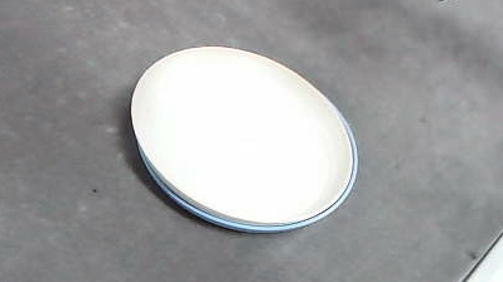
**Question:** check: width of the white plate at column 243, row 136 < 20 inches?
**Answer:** Yes

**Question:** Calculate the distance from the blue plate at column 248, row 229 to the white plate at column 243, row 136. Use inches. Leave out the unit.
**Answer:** 4.1

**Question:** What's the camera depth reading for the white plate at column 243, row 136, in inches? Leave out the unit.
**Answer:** 20.6

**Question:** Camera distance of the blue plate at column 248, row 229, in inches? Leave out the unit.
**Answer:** 18.0

